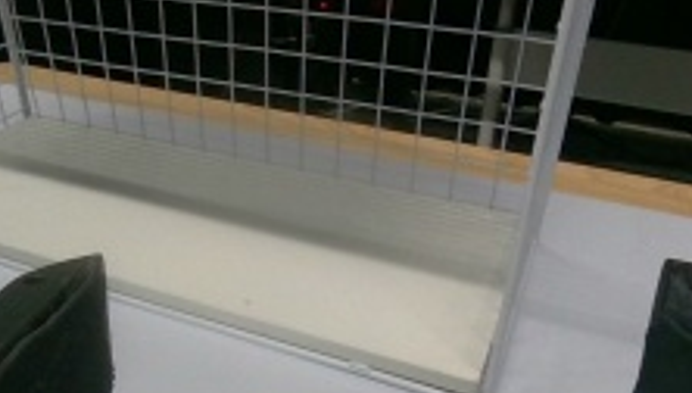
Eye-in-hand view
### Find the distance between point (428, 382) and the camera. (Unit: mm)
307 mm.

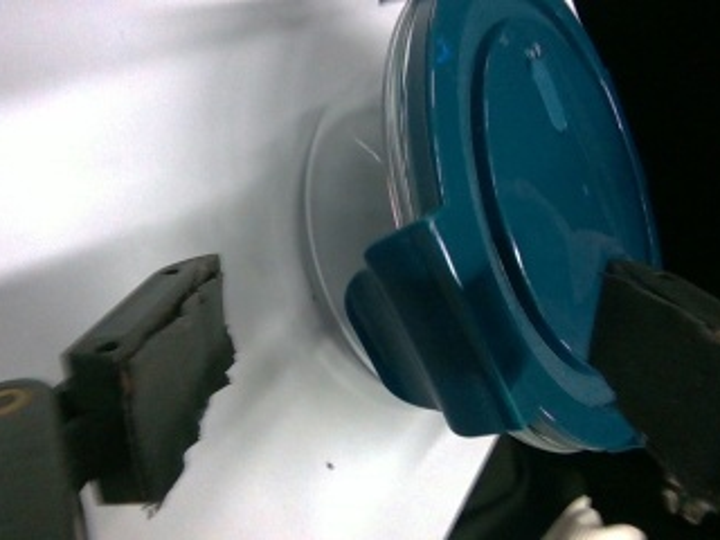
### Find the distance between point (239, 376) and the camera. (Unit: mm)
135 mm.

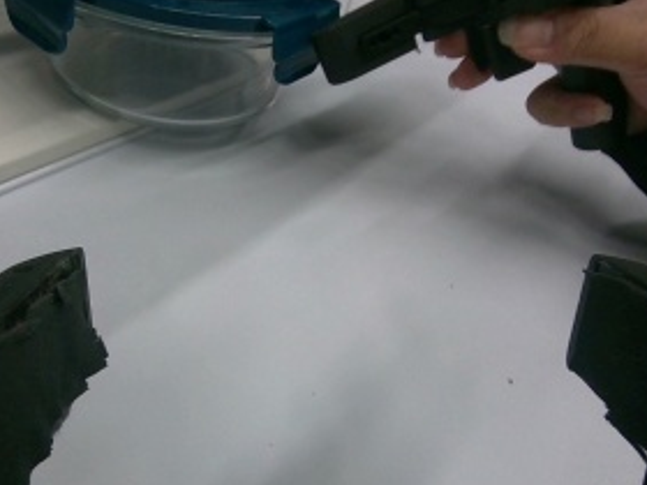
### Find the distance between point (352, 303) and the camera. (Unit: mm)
223 mm.

